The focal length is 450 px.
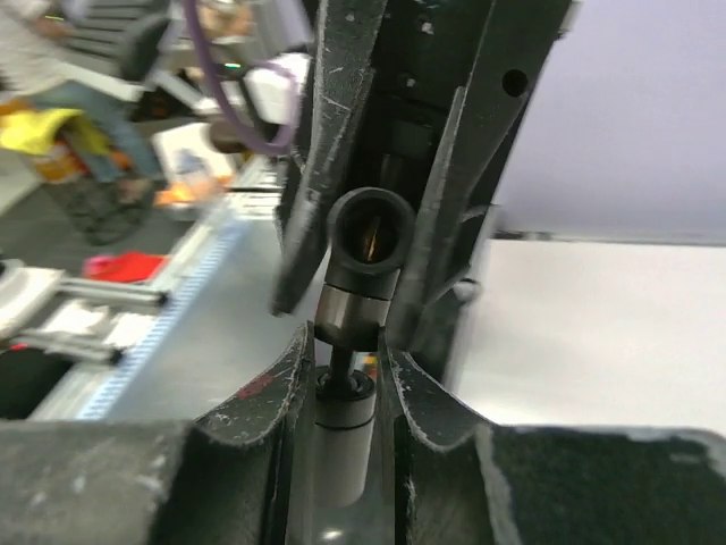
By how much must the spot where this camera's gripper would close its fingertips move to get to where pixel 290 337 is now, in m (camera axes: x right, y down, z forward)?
(-0.100, 0.068, 0.490)

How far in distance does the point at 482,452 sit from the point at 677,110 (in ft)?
2.171

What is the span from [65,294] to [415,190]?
90.4 cm

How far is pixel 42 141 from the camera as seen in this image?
7.253 feet

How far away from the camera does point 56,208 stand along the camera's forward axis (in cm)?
304.1

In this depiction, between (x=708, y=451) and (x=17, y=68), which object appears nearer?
(x=708, y=451)

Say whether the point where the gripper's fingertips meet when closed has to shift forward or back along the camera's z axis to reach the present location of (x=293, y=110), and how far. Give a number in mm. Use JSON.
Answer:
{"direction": "forward", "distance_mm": 270}

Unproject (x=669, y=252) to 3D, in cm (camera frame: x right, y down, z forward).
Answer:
(40.3, -3.1, 57.8)

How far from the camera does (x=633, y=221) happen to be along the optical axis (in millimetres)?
660

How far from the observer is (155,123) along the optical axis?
2655 millimetres

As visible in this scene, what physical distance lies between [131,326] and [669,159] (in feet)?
2.777

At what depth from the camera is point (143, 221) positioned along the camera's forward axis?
2.578 meters

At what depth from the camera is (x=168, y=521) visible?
3.0 centimetres

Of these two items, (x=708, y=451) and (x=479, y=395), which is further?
(x=479, y=395)

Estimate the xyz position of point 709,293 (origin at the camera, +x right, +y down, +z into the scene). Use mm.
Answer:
(411, 20, 520)

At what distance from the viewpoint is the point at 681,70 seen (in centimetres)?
50.5

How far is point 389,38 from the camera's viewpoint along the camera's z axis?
144 mm

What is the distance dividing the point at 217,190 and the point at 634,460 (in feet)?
2.755

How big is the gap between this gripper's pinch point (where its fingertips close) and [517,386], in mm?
411

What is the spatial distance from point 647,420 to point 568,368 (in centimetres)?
8.9

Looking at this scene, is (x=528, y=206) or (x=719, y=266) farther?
(x=528, y=206)

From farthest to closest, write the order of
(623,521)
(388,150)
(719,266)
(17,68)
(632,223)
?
(17,68), (632,223), (719,266), (388,150), (623,521)

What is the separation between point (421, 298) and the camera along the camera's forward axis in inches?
3.98

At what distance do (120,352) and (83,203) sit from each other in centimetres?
257.8

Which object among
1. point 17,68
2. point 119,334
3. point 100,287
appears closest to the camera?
point 119,334

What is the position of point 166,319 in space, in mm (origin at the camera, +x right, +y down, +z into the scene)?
(-325, 72, 732)

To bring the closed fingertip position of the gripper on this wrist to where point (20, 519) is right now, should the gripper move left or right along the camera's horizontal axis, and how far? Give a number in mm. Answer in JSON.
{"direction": "left", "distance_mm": 19}
